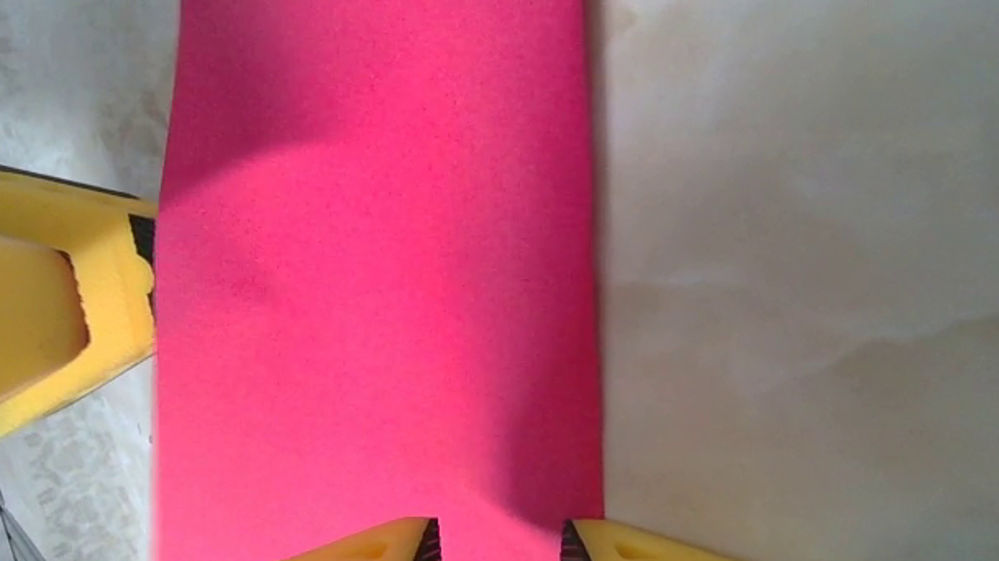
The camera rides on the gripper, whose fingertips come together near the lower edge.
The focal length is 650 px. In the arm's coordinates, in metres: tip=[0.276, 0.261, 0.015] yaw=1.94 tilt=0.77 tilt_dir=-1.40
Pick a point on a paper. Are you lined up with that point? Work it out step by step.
Paper: pixel (378, 232)
Where the gripper would land if lowered straight down: (524, 534)
Gap right in the picture ≈ -0.029 m
Gap up in the picture ≈ 0.041 m
Picture right, in the arm's axes = (cos(yaw), sin(yaw)) = (cos(1.94), sin(1.94)) = (-0.361, 0.933)
Picture up, in the arm's axes = (-sin(yaw), cos(yaw)) = (-0.933, -0.361)
Move = gap right × picture right + gap up × picture up = -0.029 × (-0.361, 0.933) + 0.041 × (-0.933, -0.361) = (-0.028, -0.042) m
New position = tip + move = (0.276, 0.261) + (-0.028, -0.042) = (0.248, 0.219) m
Length of the move = √((-0.028)² + (-0.042)²) = 0.050 m
Lined up (within 0.02 m)? 0.050 ≥ 0.02, so no
